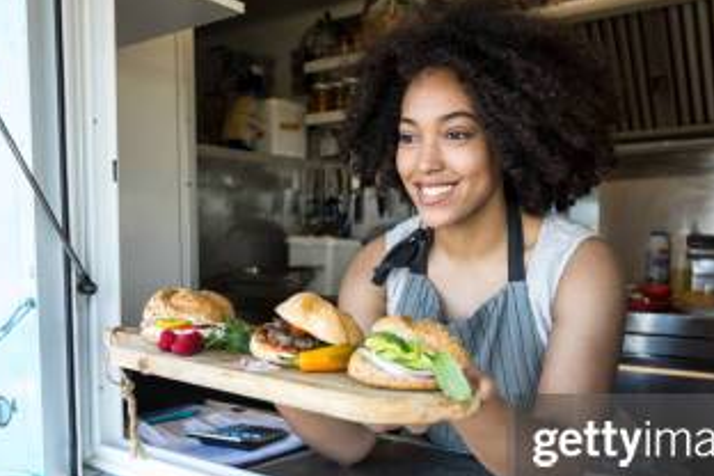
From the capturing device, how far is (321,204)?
166 inches

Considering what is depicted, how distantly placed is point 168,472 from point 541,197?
3.40 ft

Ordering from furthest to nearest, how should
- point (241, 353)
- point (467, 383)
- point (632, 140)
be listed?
1. point (632, 140)
2. point (241, 353)
3. point (467, 383)

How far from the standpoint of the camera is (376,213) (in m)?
4.36

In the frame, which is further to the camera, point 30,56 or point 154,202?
point 154,202

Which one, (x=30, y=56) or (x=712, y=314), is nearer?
(x=30, y=56)

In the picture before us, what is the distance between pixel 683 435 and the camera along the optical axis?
133cm

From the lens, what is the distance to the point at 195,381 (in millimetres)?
1034

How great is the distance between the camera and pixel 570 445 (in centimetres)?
122

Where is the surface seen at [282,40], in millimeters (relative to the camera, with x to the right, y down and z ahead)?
(-502, -1335, 4964)

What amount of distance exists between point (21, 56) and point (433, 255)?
1.00 meters

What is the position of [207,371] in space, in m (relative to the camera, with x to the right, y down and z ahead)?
(-0.22, 0.19, 1.00)

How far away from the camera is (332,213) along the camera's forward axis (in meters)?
4.26

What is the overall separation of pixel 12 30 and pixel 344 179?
117 inches

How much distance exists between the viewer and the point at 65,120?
4.73 ft

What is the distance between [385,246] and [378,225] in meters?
2.40

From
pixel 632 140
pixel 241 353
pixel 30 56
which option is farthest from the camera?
pixel 632 140

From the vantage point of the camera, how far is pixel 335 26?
4.31 meters

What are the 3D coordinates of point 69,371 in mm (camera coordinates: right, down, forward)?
(-582, 275, 1420)

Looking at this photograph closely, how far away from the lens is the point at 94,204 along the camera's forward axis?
144 cm

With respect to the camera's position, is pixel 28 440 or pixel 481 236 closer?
pixel 28 440

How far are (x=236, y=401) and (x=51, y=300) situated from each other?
3.19 feet

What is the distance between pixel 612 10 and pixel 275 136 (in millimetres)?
1681
